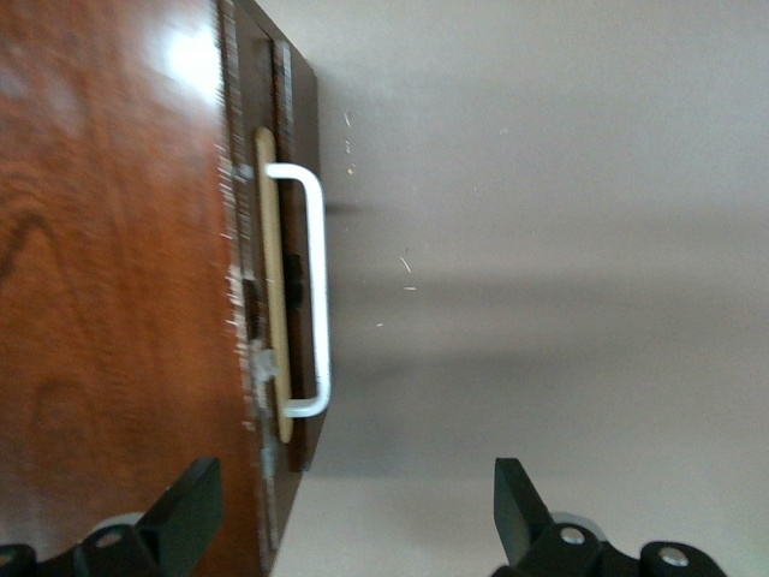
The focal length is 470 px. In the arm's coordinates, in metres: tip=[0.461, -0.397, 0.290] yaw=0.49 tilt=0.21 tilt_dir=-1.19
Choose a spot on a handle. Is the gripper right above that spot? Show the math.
Handle: pixel (315, 290)
Spot straight below the gripper: (383, 268)
Offset right in the picture ≈ -0.037 m
Offset up in the picture ≈ 0.026 m (as if seen from straight overhead; perspective puts the point's pixel below the landing spot)
Picture right, in the arm's axes = (cos(yaw), sin(yaw)) = (cos(0.49), sin(0.49)) = (0.882, 0.471)
Picture up, in the arm's axes = (-sin(yaw), cos(yaw)) = (-0.471, 0.882)
Move = offset right × picture right + offset up × picture up = -0.037 × (0.882, 0.471) + 0.026 × (-0.471, 0.882) = (-0.045, 0.006) m
Goal = tip + move = (0.461, -0.397) + (-0.045, 0.006) = (0.416, -0.391) m
Length of the move = √((-0.045)² + 0.006²) = 0.045 m
Lined up (within 0.02 m)? 0.045 ≥ 0.02, so no
